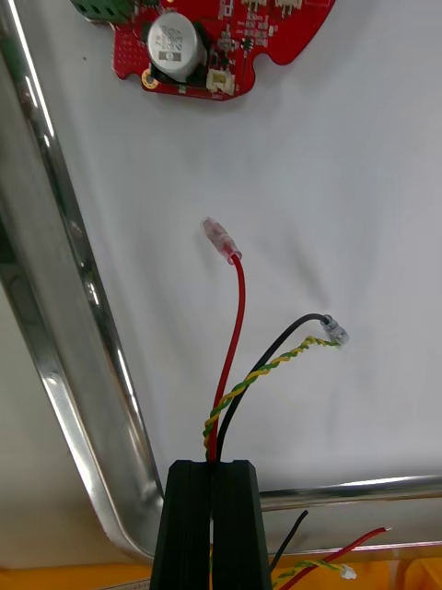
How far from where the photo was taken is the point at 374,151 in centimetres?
13.7

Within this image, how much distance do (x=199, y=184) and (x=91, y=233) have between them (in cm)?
5.0

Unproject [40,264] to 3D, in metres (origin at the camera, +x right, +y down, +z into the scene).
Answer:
(-0.066, -0.012, 0.138)

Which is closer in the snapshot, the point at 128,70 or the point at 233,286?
the point at 128,70

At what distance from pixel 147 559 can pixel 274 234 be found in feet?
0.57

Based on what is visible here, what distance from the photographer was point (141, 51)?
4.84 inches

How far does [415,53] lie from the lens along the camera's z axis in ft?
0.41

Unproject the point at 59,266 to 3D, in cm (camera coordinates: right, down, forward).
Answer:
(-6.2, -1.1, 14.6)

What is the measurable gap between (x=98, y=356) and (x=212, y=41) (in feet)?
0.43

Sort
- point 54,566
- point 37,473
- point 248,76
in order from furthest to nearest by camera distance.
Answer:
1. point 54,566
2. point 37,473
3. point 248,76

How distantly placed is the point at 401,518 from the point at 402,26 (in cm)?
21.8

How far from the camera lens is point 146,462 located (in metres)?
0.19

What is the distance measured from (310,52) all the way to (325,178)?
44mm

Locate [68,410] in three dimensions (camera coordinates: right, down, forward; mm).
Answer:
(-61, 49, 152)

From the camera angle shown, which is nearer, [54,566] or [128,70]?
[128,70]

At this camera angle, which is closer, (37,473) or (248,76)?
(248,76)

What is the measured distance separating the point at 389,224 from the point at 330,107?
0.05m

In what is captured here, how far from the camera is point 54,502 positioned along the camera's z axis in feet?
0.74

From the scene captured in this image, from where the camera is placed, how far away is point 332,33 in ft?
0.41

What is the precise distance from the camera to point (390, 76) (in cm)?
12.8

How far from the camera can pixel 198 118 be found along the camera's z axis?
0.444ft

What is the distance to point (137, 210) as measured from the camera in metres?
0.15

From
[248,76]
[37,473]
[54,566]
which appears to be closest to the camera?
[248,76]
